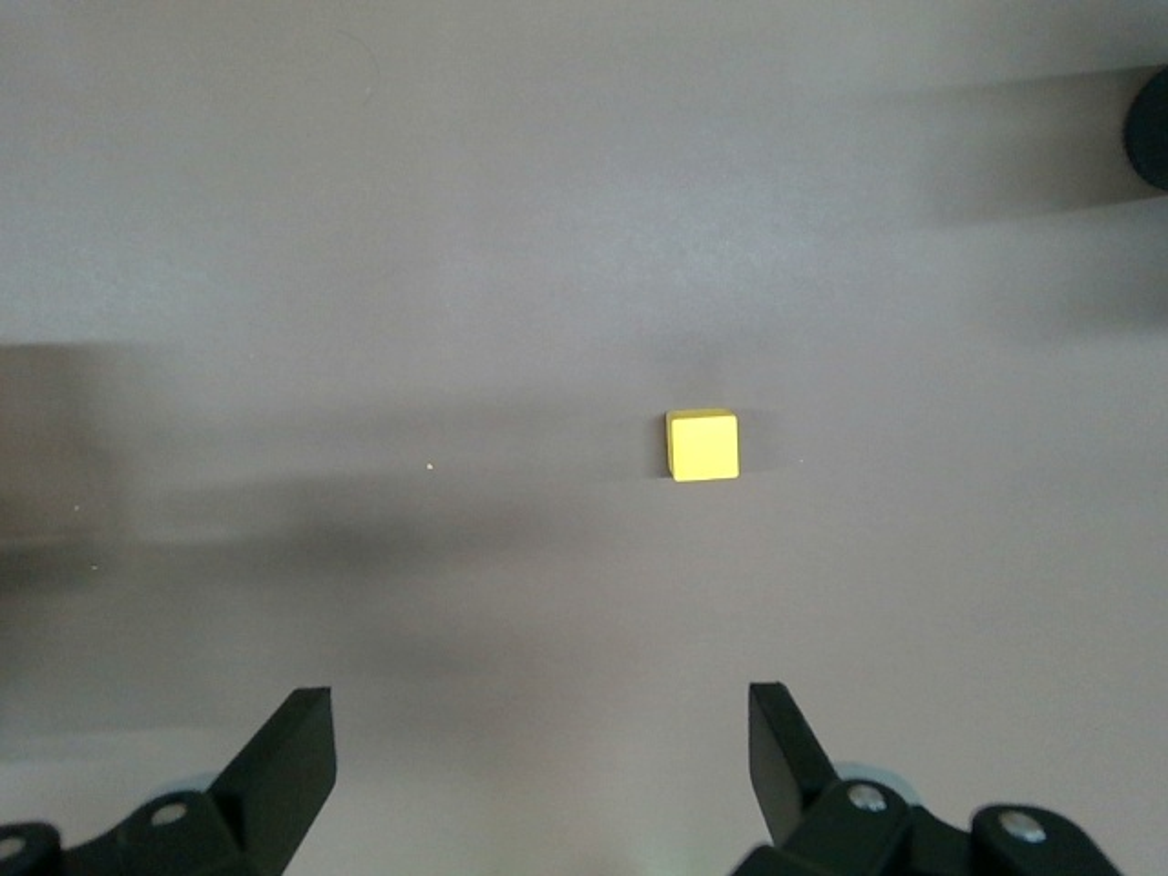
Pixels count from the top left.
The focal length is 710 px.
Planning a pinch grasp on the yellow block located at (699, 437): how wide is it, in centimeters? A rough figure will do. 5 cm.
